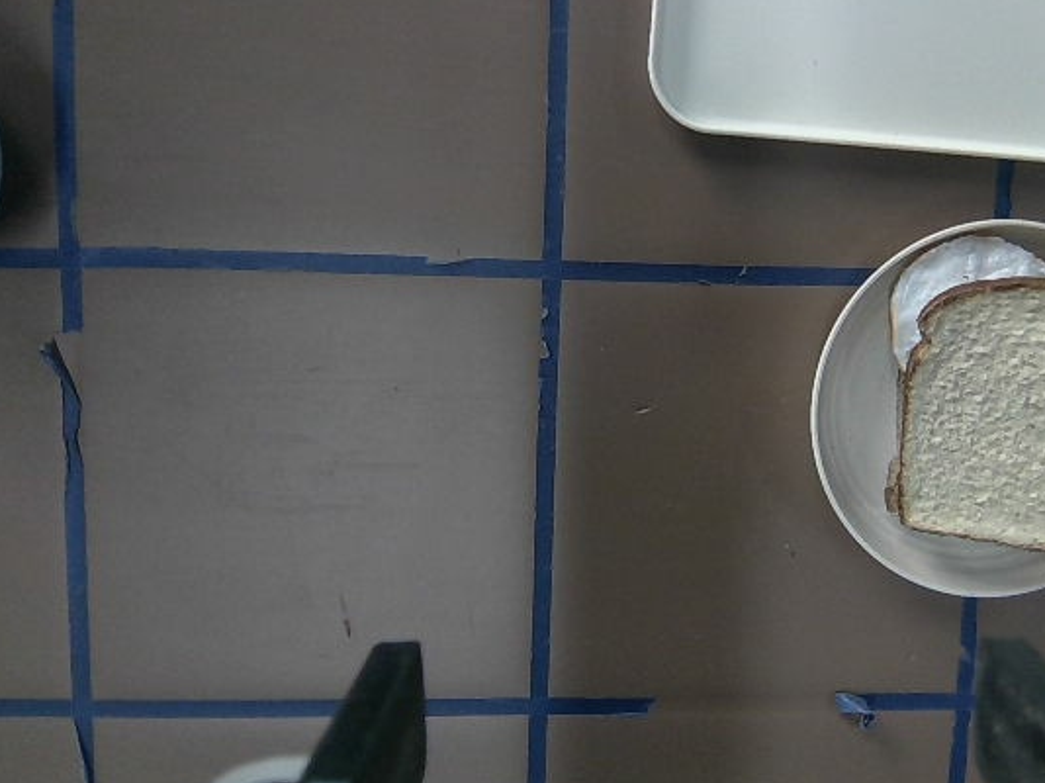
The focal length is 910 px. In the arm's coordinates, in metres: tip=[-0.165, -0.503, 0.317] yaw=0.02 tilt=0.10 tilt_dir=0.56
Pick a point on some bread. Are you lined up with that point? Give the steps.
Bread: at (1018, 355)
Where the gripper would land: (598, 410)
Error right in the picture: about 0.202 m
Error up in the picture: about 0.028 m
Picture right, in the arm's axes = (cos(yaw), sin(yaw)) = (cos(0.02), sin(0.02)) = (1.000, 0.020)
Picture up, in the arm's axes = (-sin(yaw), cos(yaw)) = (-0.020, 1.000)
Move = error right * picture right + error up * picture up = 0.202 * (1.000, 0.020) + 0.028 * (-0.020, 1.000) = (0.201, 0.032) m
New position = tip + move = (-0.165, -0.503) + (0.201, 0.032) = (0.036, -0.471) m
Distance to move = sqrt(0.201^2 + 0.032^2) = 0.204 m
Lined up (within 0.02 m)? 0.204 >= 0.02, so no
